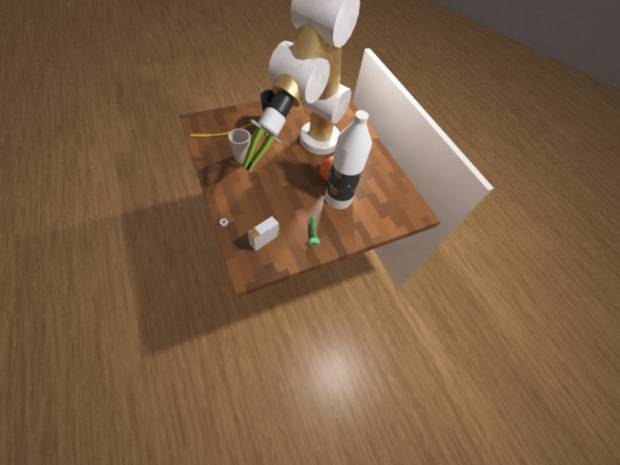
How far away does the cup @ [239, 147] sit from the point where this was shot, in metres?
0.935 metres
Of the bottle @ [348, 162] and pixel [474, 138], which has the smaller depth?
the bottle @ [348, 162]
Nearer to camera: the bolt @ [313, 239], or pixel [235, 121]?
the bolt @ [313, 239]
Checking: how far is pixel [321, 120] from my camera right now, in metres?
0.968 metres
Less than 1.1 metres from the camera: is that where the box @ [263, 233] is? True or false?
true
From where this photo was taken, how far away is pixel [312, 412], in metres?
1.210 metres
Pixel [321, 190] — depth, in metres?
0.976 metres
